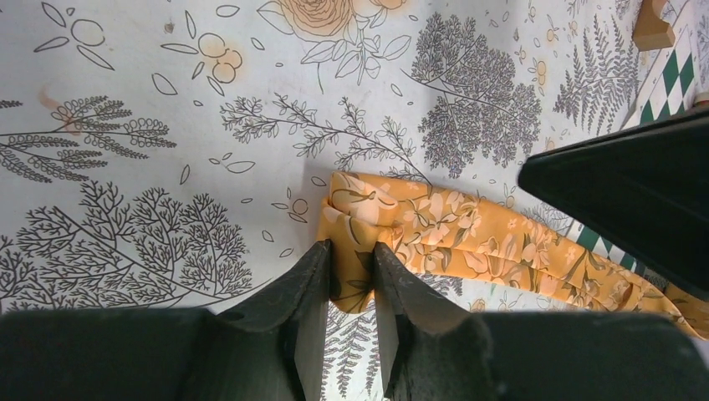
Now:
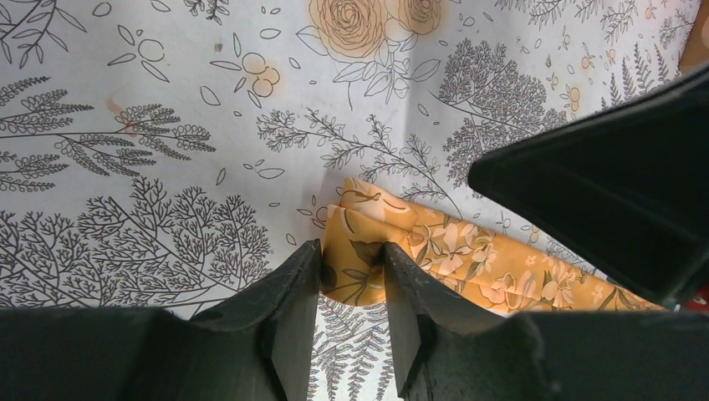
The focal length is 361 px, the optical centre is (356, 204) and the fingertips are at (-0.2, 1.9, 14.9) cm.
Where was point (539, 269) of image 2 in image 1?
[520, 232]
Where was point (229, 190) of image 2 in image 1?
[195, 188]
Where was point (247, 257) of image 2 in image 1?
[221, 260]
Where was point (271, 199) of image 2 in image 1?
[243, 195]
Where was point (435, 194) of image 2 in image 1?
[412, 177]
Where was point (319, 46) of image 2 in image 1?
[283, 24]
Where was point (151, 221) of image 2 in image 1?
[108, 230]
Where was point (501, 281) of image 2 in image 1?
[485, 246]
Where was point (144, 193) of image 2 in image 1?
[96, 199]
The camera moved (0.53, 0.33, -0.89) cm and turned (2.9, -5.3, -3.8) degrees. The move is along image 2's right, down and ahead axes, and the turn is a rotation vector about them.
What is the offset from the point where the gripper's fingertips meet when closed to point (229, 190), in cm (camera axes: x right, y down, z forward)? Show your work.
Match in image 1: (195, 188)
Lens distortion: small
Corrected for the turn = (195, 188) rotated by (-2.9, 5.3, 3.8) degrees = (235, 197)
Disparity in y = 197 − 190 = 7 px, too small to triangulate
Depth ≈ 14.9 cm
Right of the camera = (x − centre x) × depth ÷ focal length = (229 − 356) × 14.9 ÷ 361 = -5.2 cm
Down from the camera = (y − centre y) × depth ÷ focal length = (190 − 204) × 14.9 ÷ 361 = -0.6 cm
From the fingertips = (right, down, depth) − fingertips = (-5.2, -0.6, 14.9) − (-0.2, 1.9, 14.9) = (-5.0, -2.5, 0.0) cm
If I closed now, would that point be between the fingertips? no
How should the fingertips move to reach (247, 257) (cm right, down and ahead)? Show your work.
Match in image 1: (221, 260)
Lens distortion: small
Corrected for the turn = (221, 260) rotated by (-2.9, 5.3, 3.8) degrees = (253, 269)
Disparity in y = 269 − 257 = 12 px
Pixels from centre = 269 − 204 = 65 px
Depth = (focal length × move down − pixels from centre × move ahead) ÷ disparity = (361 × 0.33 − 65 × (-0.89)) ÷ 12 = (119.13 − (-57.85)) ÷ 12 = 176.98 ÷ 12 = 14.7 cm
Right of the camera = (x − centre x) × depth ÷ focal length = (247 − 356) × 14.7 ÷ 361 = -4.4 cm
Down from the camera = (y − centre y) × depth ÷ focal length = (257 − 204) × 14.7 ÷ 361 = 2.2 cm
From the fingertips = (right, down, depth) − fingertips = (-4.4, 2.2, 14.7) − (-0.2, 1.9, 14.9) = (-4.2, 0.3, -0.2) cm
If I closed now, would that point be between the fingertips? maybe
